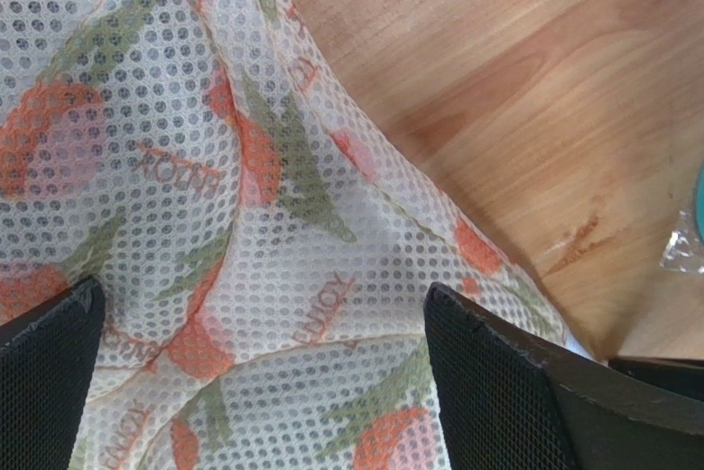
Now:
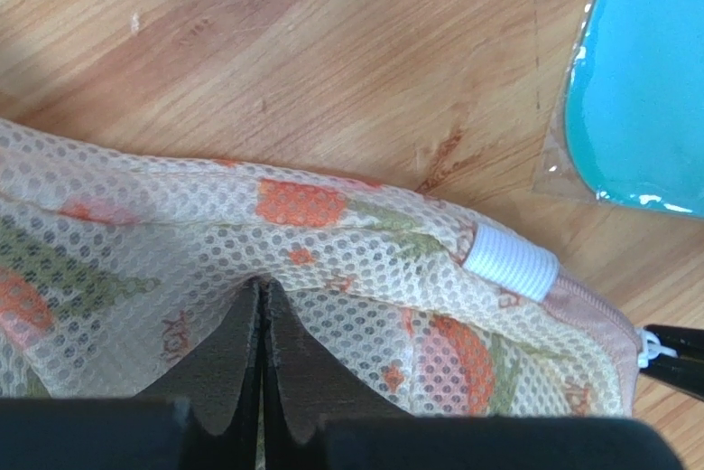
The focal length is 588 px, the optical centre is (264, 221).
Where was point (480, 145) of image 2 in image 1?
[615, 228]
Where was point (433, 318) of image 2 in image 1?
hidden
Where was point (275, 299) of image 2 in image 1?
moved
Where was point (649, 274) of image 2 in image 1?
out of view
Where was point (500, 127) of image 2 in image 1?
[634, 214]
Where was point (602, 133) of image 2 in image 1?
out of view
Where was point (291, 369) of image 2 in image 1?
on the gripper
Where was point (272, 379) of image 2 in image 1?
on the gripper
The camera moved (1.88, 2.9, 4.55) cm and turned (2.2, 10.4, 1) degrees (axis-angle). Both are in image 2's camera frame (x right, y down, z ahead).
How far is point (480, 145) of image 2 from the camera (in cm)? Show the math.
Match in image 1: (615, 228)
Lens distortion: small
Without the rotation = (615, 228) rotated by (-2.2, -10.4, -1) degrees = (484, 244)
Shift in y = 244 − 145 = 99 px
Pixels from centre = 244 − 221 = 23 px
Depth = (focal length × move down − pixels from centre × move ahead) ÷ shift = (588 × 2.9 − 23 × 4.55) ÷ 99 = (1705.2 − 104.65) ÷ 99 = 1600.55 ÷ 99 = 16.2 cm
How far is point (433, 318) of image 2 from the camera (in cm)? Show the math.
Match in image 1: hidden, so can't triangulate
Depth ≈ 15.0 cm
